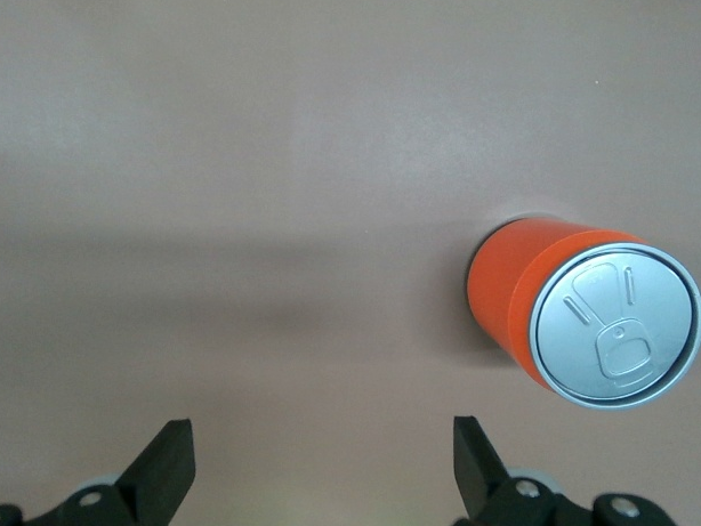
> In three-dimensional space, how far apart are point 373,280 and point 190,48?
I'd say 0.386 meters.
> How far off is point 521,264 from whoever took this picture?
Depth: 0.463 meters.
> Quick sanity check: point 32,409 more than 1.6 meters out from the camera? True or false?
false
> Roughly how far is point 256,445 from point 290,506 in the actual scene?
Somewhere around 0.116 meters.
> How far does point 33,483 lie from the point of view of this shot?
I'd say 0.686 meters.
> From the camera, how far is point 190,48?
It's roughly 0.563 meters from the lens.
